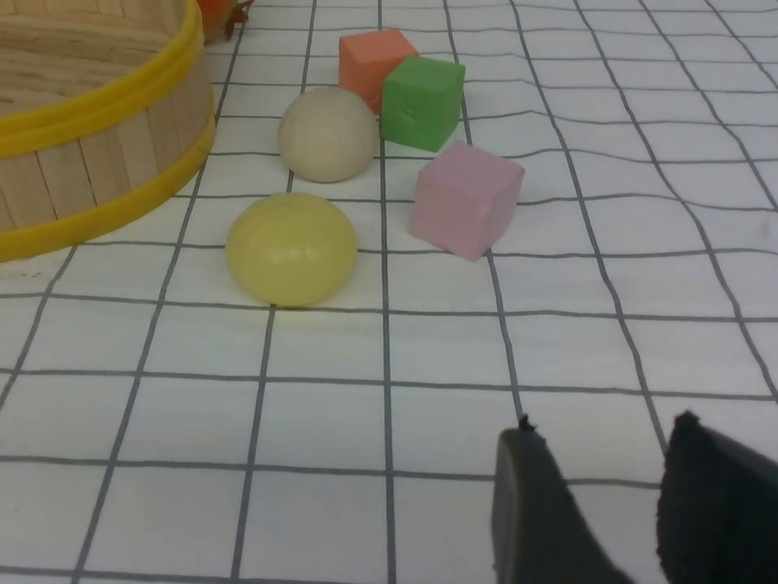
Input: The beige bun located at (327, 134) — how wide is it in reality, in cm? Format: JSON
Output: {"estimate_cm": 5.0}
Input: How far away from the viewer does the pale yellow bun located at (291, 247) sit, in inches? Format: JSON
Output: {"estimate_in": 11.3}
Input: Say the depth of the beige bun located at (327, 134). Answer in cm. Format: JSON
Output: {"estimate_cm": 35.0}
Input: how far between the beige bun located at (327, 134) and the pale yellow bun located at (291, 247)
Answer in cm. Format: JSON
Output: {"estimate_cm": 8.8}
